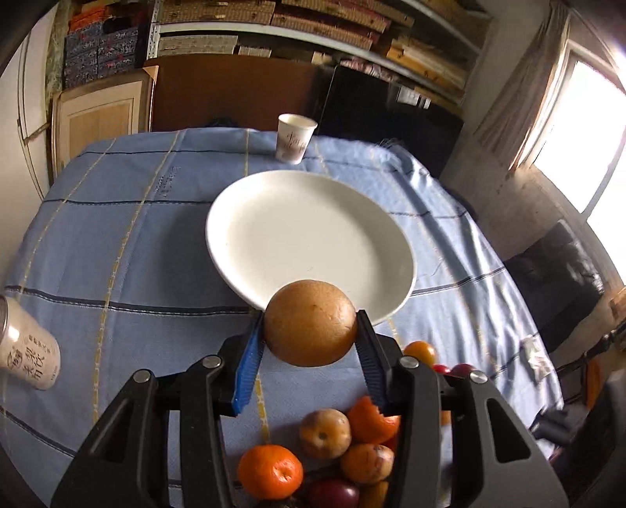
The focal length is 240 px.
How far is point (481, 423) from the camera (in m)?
0.04
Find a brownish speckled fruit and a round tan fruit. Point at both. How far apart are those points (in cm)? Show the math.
Brownish speckled fruit: pixel (325, 433), depth ≈ 14.5 cm
Round tan fruit: pixel (310, 322), depth ≈ 10.0 cm
Difference across the image ≈ 10.4 cm
Depth difference = 14.5 − 10.0 = 4.5 cm
Distance = √(difference across the image² + depth difference²) = √(10.4² + 4.5²) = 11.3 cm
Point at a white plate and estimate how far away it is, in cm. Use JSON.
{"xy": [309, 238], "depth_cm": 30.9}
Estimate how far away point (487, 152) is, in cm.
113.6
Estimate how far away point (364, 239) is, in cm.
33.5
